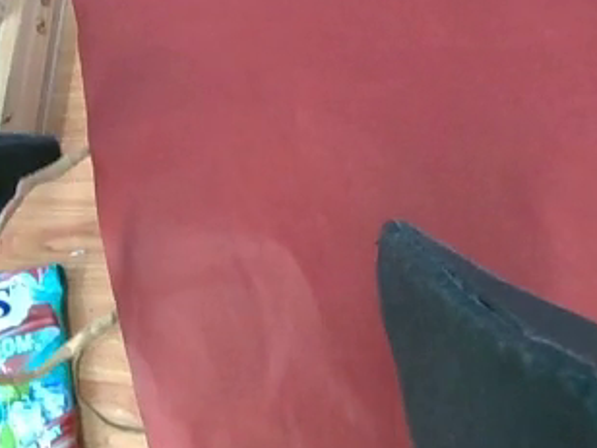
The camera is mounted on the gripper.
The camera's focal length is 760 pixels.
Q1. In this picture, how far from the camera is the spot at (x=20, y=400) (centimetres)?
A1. I'd say 43.9 centimetres.

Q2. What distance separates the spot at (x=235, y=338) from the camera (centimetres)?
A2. Approximately 26.8 centimetres.

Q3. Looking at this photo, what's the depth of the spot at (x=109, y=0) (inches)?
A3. Close to 13.0 inches.

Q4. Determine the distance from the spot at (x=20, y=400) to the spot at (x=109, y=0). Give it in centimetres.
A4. 24.6 centimetres

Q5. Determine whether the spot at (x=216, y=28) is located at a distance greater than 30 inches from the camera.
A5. No.

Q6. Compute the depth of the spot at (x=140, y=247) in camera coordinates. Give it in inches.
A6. The camera is 11.0 inches from the spot at (x=140, y=247).

